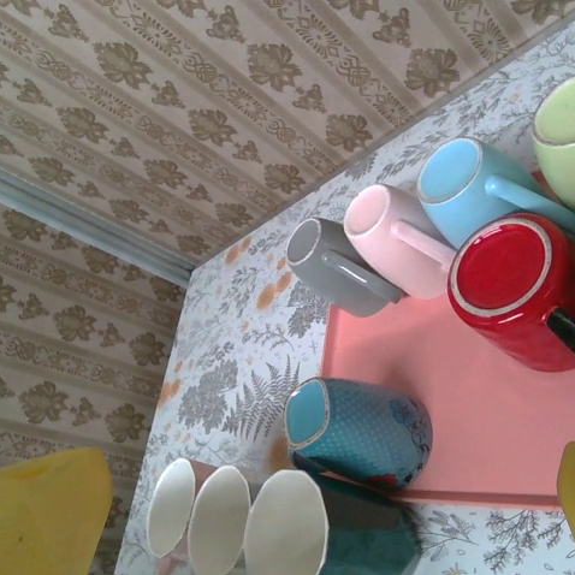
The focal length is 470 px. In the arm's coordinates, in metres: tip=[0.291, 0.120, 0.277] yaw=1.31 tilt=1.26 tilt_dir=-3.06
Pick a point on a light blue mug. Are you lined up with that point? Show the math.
Light blue mug: pixel (473, 185)
Going straight down, the gripper lands: right of the image
Gap right in the image ≈ -0.010 m
Gap up in the image ≈ 0.225 m
Image right, in the arm's axes = (cos(yaw), sin(yaw)) = (cos(1.31), sin(1.31)) = (0.258, 0.966)
Image up, in the arm's axes = (-sin(yaw), cos(yaw)) = (-0.966, 0.258)
Move = gap right × image right + gap up × image up = -0.010 × (0.258, 0.966) + 0.225 × (-0.966, 0.258) = (-0.220, 0.048) m
Target = tip + move = (0.291, 0.120) + (-0.220, 0.048) = (0.071, 0.168) m
Distance to move = √((-0.220)² + 0.048²) = 0.225 m
Lined up (within 0.02 m)? 0.225 ≥ 0.02, so no
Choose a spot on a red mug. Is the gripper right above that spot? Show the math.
Red mug: pixel (513, 279)
Going straight down, the gripper lands: right of the image
Gap right in the image ≈ -0.012 m
Gap up in the image ≈ 0.153 m
Image right, in the arm's axes = (cos(yaw), sin(yaw)) = (cos(1.31), sin(1.31)) = (0.258, 0.966)
Image up, in the arm's axes = (-sin(yaw), cos(yaw)) = (-0.966, 0.258)
Move = gap right × image right + gap up × image up = -0.012 × (0.258, 0.966) + 0.153 × (-0.966, 0.258) = (-0.151, 0.028) m
Target = tip + move = (0.291, 0.120) + (-0.151, 0.028) = (0.140, 0.148) m
Distance to move = √((-0.151)² + 0.028²) = 0.154 m
Lined up (within 0.02 m)? 0.154 ≥ 0.02, so no
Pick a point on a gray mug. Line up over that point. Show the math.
Gray mug: pixel (322, 259)
Going straight down, the gripper lands: right of the image
Gap right in the image ≈ -0.167 m
Gap up in the image ≈ 0.264 m
Image right, in the arm's axes = (cos(yaw), sin(yaw)) = (cos(1.31), sin(1.31)) = (0.258, 0.966)
Image up, in the arm's axes = (-sin(yaw), cos(yaw)) = (-0.966, 0.258)
Move = gap right × image right + gap up × image up = -0.167 × (0.258, 0.966) + 0.264 × (-0.966, 0.258) = (-0.298, -0.093) m
Target = tip + move = (0.291, 0.120) + (-0.298, -0.093) = (-0.007, 0.027) m
Distance to move = √((-0.298)² + (-0.093)²) = 0.312 m
Lined up already (within 0.02 m)? 0.312 ≥ 0.02, so no
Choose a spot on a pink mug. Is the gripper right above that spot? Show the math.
Pink mug: pixel (387, 225)
Going straight down, the gripper lands: right of the image
Gap right in the image ≈ -0.088 m
Gap up in the image ≈ 0.247 m
Image right, in the arm's axes = (cos(yaw), sin(yaw)) = (cos(1.31), sin(1.31)) = (0.258, 0.966)
Image up, in the arm's axes = (-sin(yaw), cos(yaw)) = (-0.966, 0.258)
Move = gap right × image right + gap up × image up = -0.088 × (0.258, 0.966) + 0.247 × (-0.966, 0.258) = (-0.261, -0.021) m
Target = tip + move = (0.291, 0.120) + (-0.261, -0.021) = (0.030, 0.099) m
Distance to move = √((-0.261)² + (-0.021)²) = 0.262 m
Lined up (within 0.02 m)? 0.262 ≥ 0.02, so no
